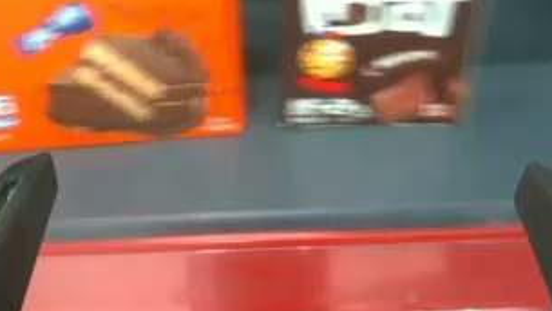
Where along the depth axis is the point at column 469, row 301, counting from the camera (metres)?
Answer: Approximately 0.243 metres.
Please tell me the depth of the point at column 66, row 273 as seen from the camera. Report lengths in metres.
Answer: The depth is 0.233 metres.
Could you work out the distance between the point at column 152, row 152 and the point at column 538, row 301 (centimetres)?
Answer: Around 17.9 centimetres.
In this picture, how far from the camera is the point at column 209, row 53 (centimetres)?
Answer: The camera is 26.3 centimetres from the point at column 209, row 53.
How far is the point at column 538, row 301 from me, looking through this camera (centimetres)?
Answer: Somewhere near 24.4 centimetres.
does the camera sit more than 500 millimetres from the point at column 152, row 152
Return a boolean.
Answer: False
